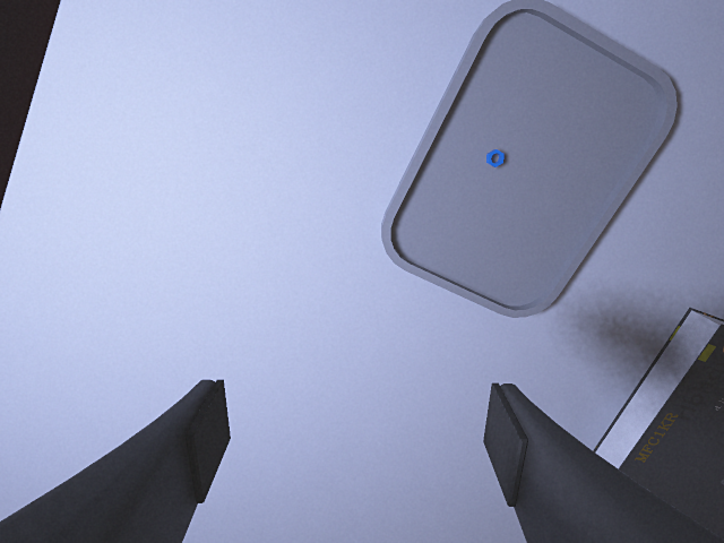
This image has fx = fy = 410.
(1) depth of the spot at <665, 380>
Solution: The distance from the camera to the spot at <665, 380> is 30.4 cm.
(2) how far is it the spot at <665, 380> to the nut at <499, 161>
Solution: Straight-line distance, the spot at <665, 380> to the nut at <499, 161>: 21.0 cm.
(3) Between the nut at <499, 161> and the spot at <447, 389>, which is further from where the shot was taken?
Solution: In terms of distance to the camera, between the spot at <447, 389> and the nut at <499, 161> the larger belongs to the spot at <447, 389>.
(4) in the picture how much farther away the spot at <312, 447> is than the tray at <552, 170>
Solution: The distance from the camera to the spot at <312, 447> exceeds that to the tray at <552, 170> by 7.5 cm.
(5) Out of the spot at <338, 477> and the spot at <721, 194>, which one is the farther away?
Solution: Seen from the camera, of the spot at <338, 477> and the spot at <721, 194> the further one is the spot at <338, 477>.
